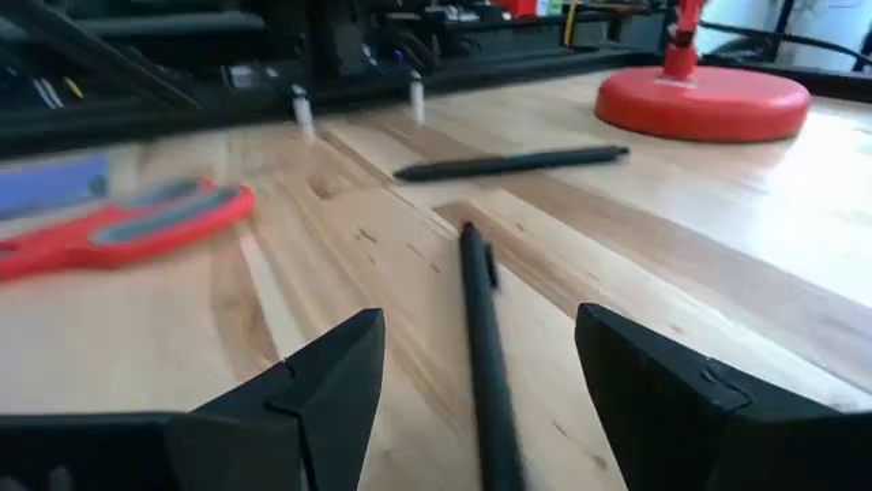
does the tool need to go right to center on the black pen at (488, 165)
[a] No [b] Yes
b
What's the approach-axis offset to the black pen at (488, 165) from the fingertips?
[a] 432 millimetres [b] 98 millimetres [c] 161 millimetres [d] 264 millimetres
c
